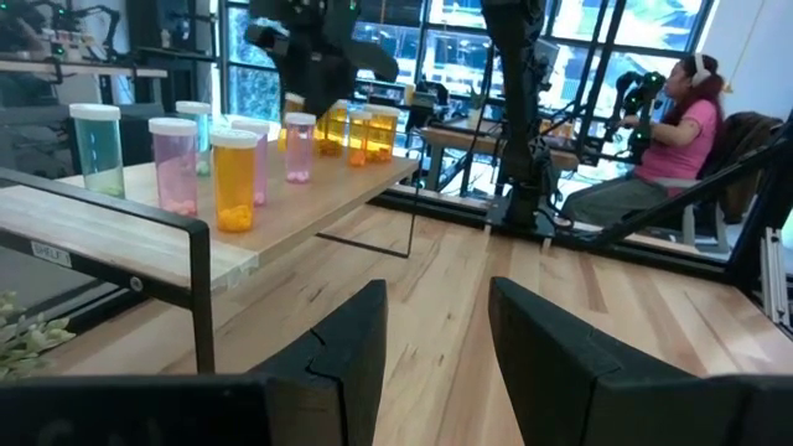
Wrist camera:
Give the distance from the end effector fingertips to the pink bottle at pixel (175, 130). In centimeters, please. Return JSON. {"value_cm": 22}
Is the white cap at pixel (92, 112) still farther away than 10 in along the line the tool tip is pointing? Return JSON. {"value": false}
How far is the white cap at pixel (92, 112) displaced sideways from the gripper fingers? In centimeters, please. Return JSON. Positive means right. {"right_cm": -21}
